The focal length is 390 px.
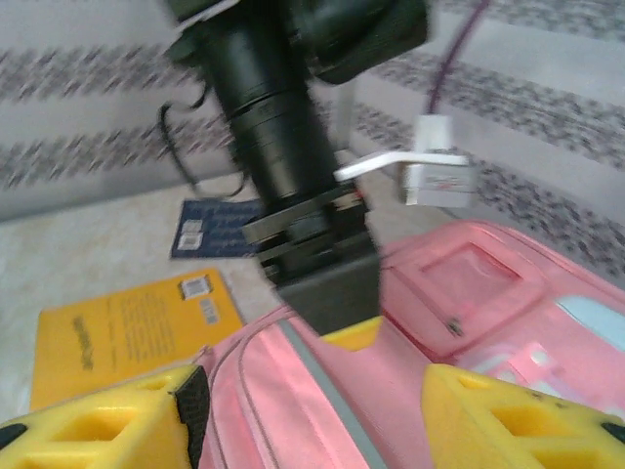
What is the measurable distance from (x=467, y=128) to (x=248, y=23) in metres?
0.544

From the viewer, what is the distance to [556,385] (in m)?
0.289

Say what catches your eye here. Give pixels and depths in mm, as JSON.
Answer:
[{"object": "pink fabric", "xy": [294, 392], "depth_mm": 282}, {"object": "dark blue book", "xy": [220, 228], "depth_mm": 610}]

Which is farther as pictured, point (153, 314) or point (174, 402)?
point (153, 314)

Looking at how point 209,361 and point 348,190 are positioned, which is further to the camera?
point 209,361

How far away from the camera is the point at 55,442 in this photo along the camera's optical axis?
6.0 centimetres

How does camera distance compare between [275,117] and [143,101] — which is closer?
[275,117]

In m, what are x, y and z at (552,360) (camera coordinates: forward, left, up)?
(0.306, -0.193, -0.098)

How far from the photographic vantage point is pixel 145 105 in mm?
673

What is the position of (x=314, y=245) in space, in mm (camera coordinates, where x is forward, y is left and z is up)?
(201, -1, -4)

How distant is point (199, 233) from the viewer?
1.957ft

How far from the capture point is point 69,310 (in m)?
0.450

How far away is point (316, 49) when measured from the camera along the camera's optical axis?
0.196m

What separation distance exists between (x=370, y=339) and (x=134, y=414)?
0.166 m

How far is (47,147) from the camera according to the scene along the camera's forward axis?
2.050 ft

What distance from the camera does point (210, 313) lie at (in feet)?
1.501

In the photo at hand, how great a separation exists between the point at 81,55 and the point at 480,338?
0.674 meters

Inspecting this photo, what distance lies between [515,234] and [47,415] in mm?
451
